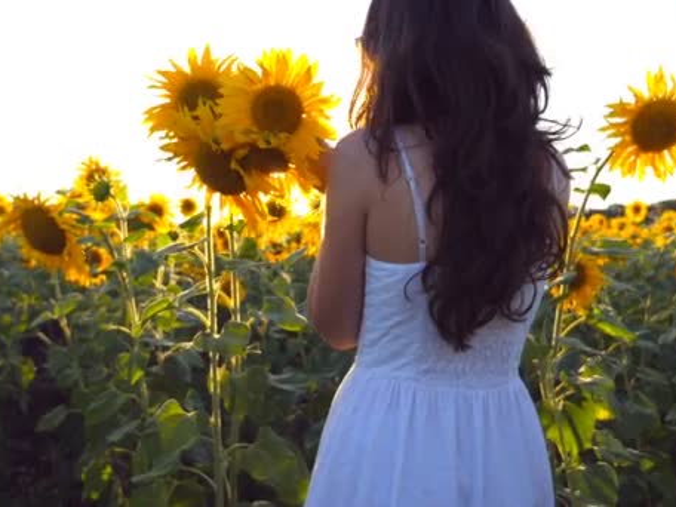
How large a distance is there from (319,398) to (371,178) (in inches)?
79.2

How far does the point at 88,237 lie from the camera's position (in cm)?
316

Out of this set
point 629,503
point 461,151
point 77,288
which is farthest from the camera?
point 77,288

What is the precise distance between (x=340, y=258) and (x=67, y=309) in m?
1.74

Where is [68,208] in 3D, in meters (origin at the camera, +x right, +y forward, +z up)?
(-0.81, 3.00, 0.14)

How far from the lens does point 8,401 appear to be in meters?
4.91

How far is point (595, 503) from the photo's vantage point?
280cm

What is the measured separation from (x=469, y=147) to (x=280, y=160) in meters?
0.44

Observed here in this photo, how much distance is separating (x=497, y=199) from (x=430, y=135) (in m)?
0.17

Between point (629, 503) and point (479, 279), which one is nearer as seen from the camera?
point (479, 279)

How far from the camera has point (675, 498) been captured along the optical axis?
139 inches

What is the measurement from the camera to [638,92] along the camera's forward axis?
9.86 ft

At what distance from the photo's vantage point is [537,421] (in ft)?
7.06

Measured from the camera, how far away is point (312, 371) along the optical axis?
4.33 m

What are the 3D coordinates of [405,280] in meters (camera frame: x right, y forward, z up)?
(0.13, 1.87, -0.05)

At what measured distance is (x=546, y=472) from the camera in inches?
84.7

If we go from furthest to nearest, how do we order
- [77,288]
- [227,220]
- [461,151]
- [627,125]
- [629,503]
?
[77,288] > [629,503] > [627,125] > [227,220] > [461,151]

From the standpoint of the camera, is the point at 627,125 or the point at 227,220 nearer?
the point at 227,220

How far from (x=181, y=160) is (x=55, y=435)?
294 centimetres

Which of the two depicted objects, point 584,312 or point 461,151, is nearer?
point 461,151

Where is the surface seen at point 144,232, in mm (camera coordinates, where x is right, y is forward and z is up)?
(-555, 2886, 62)

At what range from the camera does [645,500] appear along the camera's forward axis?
3861 mm

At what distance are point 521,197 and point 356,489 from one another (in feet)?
2.12
